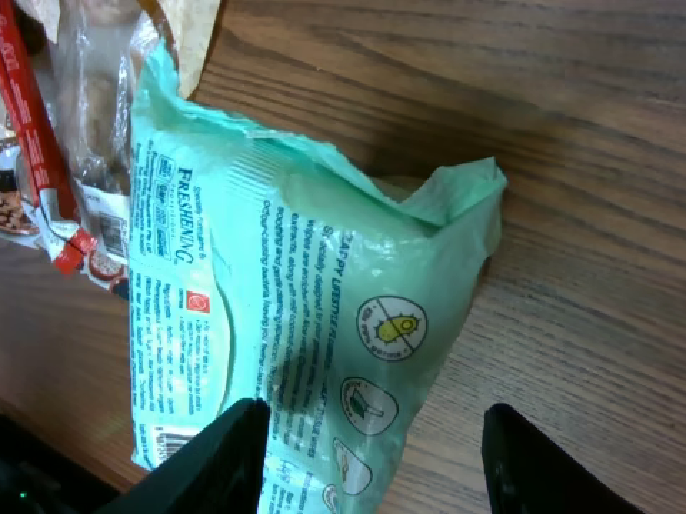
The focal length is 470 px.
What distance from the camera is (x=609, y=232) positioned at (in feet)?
0.505

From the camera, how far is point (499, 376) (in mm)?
192

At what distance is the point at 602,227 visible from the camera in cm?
15.4

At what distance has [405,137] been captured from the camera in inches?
7.01

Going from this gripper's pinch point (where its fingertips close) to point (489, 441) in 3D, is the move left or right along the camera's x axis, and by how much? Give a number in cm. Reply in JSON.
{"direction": "right", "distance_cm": 2.2}

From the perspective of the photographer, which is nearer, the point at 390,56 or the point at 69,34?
the point at 390,56

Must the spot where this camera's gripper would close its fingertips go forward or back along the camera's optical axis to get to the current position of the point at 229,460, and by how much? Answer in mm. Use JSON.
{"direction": "back", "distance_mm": 18}

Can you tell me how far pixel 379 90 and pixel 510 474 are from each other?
5.66 inches

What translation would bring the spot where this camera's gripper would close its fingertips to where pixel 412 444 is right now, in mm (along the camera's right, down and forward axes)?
(28, 58, 132)

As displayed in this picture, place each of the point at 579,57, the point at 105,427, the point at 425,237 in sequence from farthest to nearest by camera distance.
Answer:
the point at 105,427 → the point at 579,57 → the point at 425,237

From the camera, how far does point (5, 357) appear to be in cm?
40.3

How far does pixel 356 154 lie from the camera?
190 millimetres

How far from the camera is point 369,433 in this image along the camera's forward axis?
0.096 m

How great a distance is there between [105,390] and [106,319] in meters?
0.066

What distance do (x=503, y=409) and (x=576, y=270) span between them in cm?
10.0

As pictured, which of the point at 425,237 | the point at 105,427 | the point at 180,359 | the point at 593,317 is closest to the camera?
the point at 425,237

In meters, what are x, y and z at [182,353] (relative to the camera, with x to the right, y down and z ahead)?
(-0.038, 0.023, 0.113)

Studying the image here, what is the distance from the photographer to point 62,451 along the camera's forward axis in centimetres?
41.3

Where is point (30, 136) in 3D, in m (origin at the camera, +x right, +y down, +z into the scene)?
(-0.141, -0.055, 0.219)

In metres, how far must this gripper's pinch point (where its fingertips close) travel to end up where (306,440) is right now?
0.020

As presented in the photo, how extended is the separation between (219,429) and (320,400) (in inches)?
1.02

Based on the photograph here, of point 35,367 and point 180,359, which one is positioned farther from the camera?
point 35,367

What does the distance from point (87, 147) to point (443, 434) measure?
8.20 inches

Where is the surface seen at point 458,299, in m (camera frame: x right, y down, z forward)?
(0.022, 0.008, 0.089)

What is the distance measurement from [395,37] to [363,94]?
0.024 metres

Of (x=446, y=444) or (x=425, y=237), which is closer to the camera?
(x=425, y=237)

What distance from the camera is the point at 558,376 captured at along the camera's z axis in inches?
7.07
